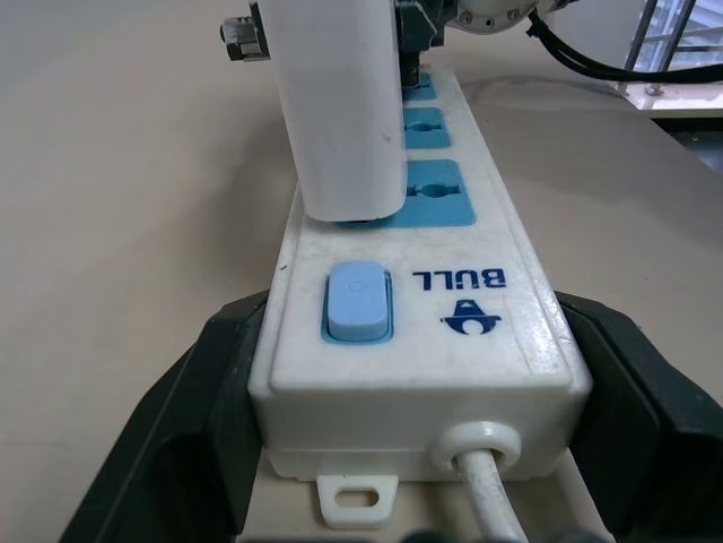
1. Please identify which of the surface at (167, 235) and the surface at (313, 457) is nearest the camera. Answer in a sentence.
Between the surface at (167, 235) and the surface at (313, 457), the one that comes first in depth is the surface at (313, 457).
2. Can you tell if the surface at (565, 52) is closer to the camera than the surface at (393, 164)? Return a boolean.
False
3. Tell me how far into the scene the surface at (434, 360) sits, measured from the camera. Answer in a sentence.
In camera coordinates, the surface at (434, 360) has a depth of 2.9 inches.
4. Checking: how far is the switch at (358, 299) from my camera right now? Answer in a sentence.
The depth at the switch at (358, 299) is 3.1 inches.
5. Tell me the distance from the camera to the surface at (547, 282). Answer in a sentence.
The surface at (547, 282) has a depth from the camera of 3.4 inches.
6. I want to know how far the switch at (358, 299) is from the surface at (565, 52). Answer in a sentence.
The actual distance between the switch at (358, 299) and the surface at (565, 52) is close to 10.1 inches.
7. How far back from the lens is the surface at (380, 162)? Answer in a sentence.
The depth of the surface at (380, 162) is 3.5 inches.
